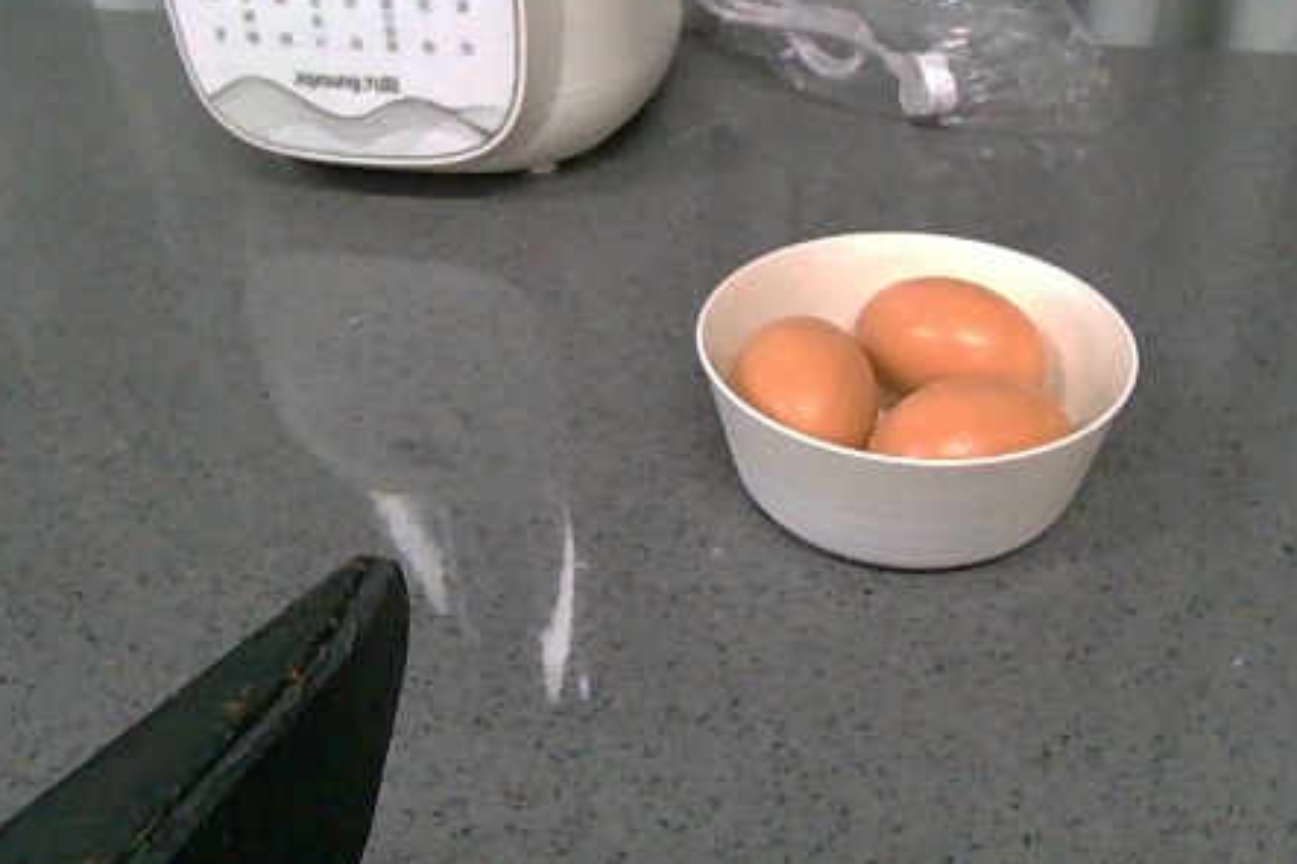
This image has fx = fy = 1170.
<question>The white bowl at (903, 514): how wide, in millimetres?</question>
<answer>I'd estimate 105 mm.</answer>
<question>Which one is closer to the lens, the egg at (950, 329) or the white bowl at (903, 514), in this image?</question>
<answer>The white bowl is in front.</answer>
